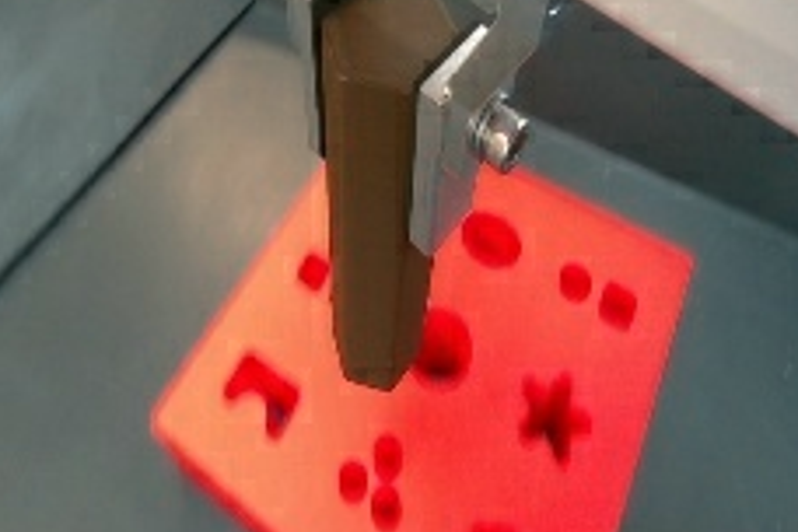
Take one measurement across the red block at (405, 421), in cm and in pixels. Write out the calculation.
Real size ≈ 24.0 cm
Endpoints: (189, 359), (629, 487)
Size in the image = √((629 - 189)² + (487 - 359)²) = 458 px
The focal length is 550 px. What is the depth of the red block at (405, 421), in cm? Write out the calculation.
Distance = focal length · real size / size in the image = 550 · 24.0 / 458 = 28.8 cm
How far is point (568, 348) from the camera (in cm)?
30.1
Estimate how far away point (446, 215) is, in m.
0.14
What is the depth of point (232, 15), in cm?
54.2
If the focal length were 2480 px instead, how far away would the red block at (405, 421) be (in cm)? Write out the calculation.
Distance = focal length · real size / size in the image = 2480 · 24.0 / 458 = 130.0 cm
